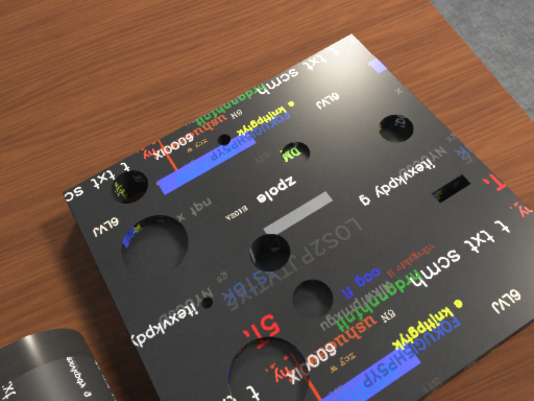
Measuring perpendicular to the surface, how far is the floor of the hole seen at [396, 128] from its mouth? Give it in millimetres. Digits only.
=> 10
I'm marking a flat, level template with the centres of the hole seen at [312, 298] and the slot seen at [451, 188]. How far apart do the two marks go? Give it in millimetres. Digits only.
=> 88
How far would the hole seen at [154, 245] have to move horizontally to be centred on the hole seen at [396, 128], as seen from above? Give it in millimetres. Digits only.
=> 140
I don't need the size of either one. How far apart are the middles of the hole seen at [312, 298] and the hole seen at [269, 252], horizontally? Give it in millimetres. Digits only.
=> 31
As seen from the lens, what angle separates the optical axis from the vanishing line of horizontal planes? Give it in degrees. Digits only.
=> 61
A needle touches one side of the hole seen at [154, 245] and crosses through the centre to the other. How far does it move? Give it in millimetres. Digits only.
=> 35
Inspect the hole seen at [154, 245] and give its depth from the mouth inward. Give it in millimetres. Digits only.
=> 7
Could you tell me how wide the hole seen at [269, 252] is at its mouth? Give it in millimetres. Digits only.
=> 20
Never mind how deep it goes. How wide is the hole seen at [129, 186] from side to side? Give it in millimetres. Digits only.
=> 21
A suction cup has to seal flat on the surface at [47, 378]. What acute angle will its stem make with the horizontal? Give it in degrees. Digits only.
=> 58
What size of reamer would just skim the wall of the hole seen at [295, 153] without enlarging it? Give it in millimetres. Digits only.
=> 15
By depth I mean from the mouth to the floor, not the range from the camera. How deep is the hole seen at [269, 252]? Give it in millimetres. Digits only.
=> 17
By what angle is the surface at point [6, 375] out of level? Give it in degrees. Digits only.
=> 6
